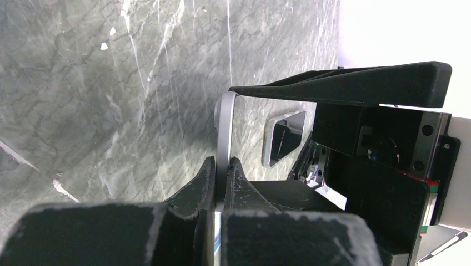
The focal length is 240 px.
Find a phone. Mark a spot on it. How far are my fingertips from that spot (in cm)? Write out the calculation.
Where the fingertips would meet: pixel (224, 162), depth ≈ 14.9 cm
Phone: pixel (283, 127), depth ≈ 36.9 cm
Ahead = object depth − fingertip depth = 36.9 − 14.9 = 22.0 cm
Right of the fingertips ≈ 8.1 cm
Down from the fingertips ≈ -2.9 cm
Straight-line distance = √(ahead² + right² + down²) = √(22.0² + 8.1² + (-2.9)²) = 23.6 cm
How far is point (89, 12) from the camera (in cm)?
12.8
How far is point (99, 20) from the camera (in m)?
0.133
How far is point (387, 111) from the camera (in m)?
0.150
